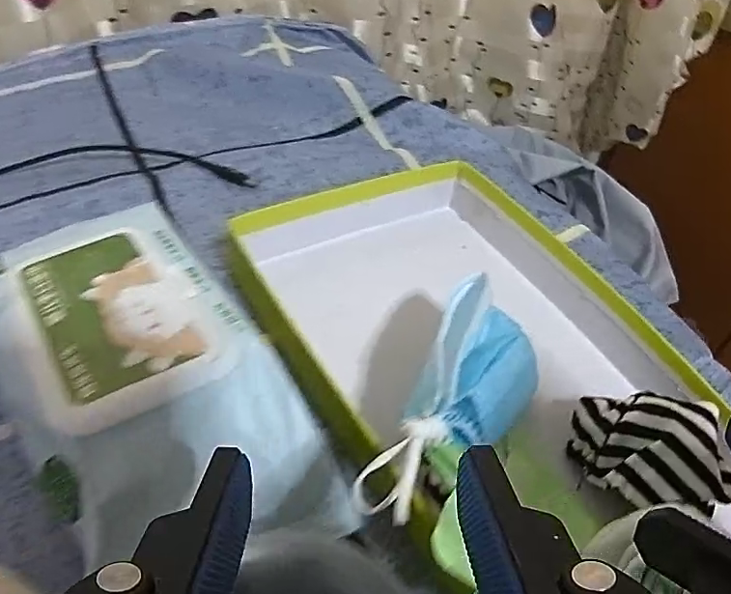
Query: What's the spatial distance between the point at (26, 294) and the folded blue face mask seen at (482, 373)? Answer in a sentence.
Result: I get 16.5cm.
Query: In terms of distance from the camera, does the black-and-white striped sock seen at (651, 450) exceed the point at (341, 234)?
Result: No.
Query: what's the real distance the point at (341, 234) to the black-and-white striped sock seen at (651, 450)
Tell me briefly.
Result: Best guess: 19.5cm.
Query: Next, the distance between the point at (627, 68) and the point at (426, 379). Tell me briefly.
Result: Somewhere around 79.8cm.
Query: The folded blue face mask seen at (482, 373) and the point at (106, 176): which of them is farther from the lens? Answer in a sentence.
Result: The point at (106, 176) is the more distant one.
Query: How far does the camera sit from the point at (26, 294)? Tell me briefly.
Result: Around 18.8cm.
